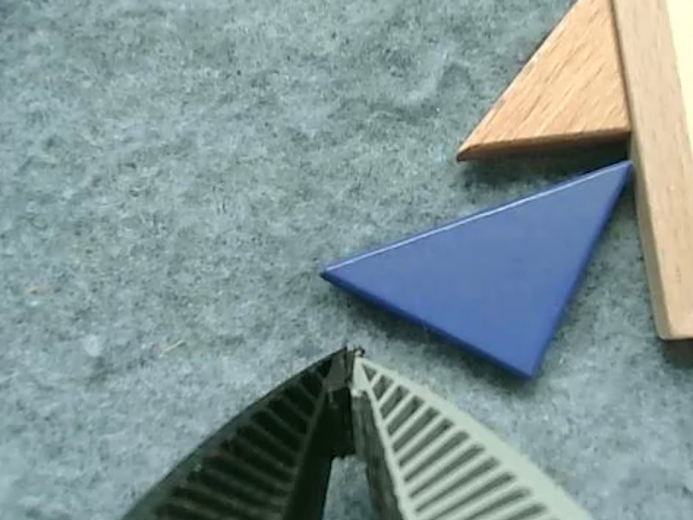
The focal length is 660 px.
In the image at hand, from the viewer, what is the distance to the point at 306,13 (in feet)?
0.494

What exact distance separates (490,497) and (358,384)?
3.8cm

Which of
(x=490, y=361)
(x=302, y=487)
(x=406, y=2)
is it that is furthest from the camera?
(x=406, y=2)

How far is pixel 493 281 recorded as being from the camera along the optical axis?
0.128m

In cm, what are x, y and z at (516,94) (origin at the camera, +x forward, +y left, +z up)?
(13.1, -3.4, 3.3)

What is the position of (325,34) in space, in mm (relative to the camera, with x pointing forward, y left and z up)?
(149, 4, 50)

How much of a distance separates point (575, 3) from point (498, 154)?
0.038 m

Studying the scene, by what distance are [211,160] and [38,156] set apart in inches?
1.63

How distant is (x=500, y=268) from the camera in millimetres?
128

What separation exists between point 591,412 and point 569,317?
1.9cm

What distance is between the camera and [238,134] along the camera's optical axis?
0.150 metres

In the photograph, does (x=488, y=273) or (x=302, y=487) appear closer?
(x=302, y=487)

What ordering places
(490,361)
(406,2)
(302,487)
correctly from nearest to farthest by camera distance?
1. (302,487)
2. (490,361)
3. (406,2)

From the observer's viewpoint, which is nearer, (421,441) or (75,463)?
(421,441)

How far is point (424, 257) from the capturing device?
0.430ft

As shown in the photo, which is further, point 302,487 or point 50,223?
point 50,223

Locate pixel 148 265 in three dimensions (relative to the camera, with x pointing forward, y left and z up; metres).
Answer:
(0.150, 0.044, -0.001)

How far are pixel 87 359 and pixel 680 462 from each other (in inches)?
4.92

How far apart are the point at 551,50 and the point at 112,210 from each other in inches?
3.98

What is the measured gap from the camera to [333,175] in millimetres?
145

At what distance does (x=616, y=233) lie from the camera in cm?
13.3

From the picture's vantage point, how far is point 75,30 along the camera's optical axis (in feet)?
0.525

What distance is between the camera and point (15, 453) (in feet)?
0.490
